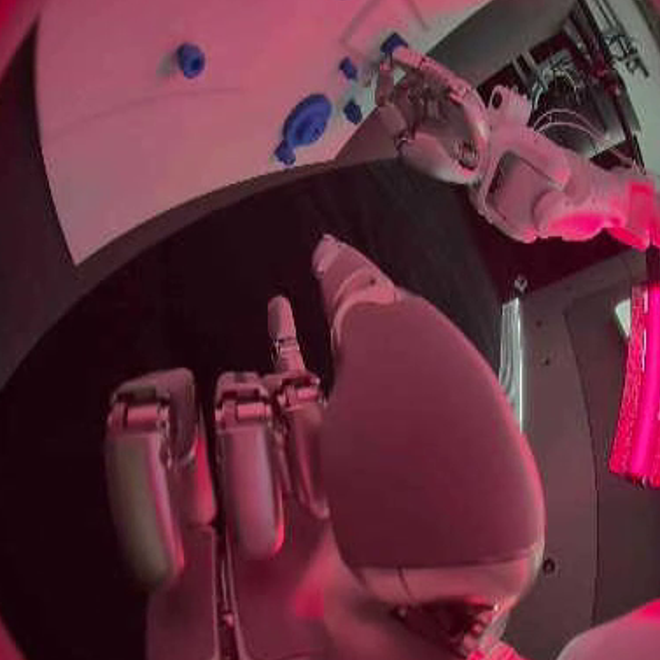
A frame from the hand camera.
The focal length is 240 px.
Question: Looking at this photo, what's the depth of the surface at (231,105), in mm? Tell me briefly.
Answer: Depth: 152 mm.

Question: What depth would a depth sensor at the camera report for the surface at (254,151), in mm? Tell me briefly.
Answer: The surface at (254,151) sits about 227 mm away.

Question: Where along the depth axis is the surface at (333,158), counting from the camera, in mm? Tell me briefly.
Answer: It's roughly 390 mm from the lens.

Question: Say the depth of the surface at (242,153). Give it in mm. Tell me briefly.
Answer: That's 214 mm.

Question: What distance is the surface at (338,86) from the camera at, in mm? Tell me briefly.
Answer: Estimated at 216 mm.

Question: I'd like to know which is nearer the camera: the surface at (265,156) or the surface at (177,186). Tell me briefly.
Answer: The surface at (177,186) is nearer the lens.

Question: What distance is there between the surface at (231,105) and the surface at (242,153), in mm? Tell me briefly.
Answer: Somewhere around 64 mm.

